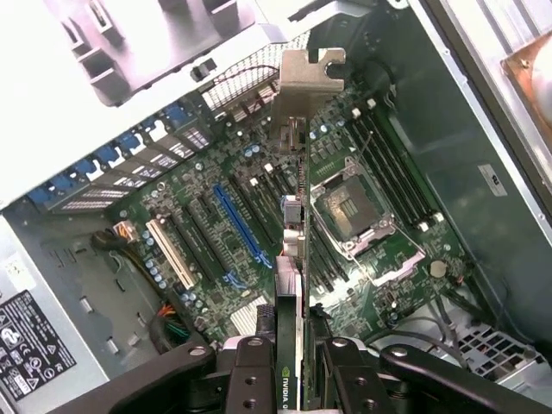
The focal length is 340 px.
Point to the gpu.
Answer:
(296, 216)

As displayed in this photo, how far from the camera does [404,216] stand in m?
0.387

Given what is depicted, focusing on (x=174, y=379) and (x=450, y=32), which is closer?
(x=174, y=379)

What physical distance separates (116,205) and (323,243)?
0.781 ft

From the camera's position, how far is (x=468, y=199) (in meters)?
0.325

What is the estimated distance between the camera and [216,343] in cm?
38.6

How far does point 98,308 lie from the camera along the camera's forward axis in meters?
0.277

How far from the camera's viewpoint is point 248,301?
1.266 feet

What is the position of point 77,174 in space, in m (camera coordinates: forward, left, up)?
(0.271, 0.159, 0.029)

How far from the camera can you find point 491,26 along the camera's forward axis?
0.418 metres

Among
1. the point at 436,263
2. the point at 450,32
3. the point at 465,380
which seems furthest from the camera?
the point at 436,263

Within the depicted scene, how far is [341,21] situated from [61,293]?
0.983ft

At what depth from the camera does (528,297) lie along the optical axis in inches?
12.78

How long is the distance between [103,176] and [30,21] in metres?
0.266

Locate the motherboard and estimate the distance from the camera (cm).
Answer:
(207,250), 38.1 cm

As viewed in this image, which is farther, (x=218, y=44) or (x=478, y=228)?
(x=218, y=44)

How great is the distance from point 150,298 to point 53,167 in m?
0.184

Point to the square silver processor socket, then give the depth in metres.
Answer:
[354, 211], 0.387 metres

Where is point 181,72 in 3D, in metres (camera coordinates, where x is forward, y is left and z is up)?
(0.233, 0.065, 0.096)

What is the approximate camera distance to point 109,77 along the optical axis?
0.361 metres
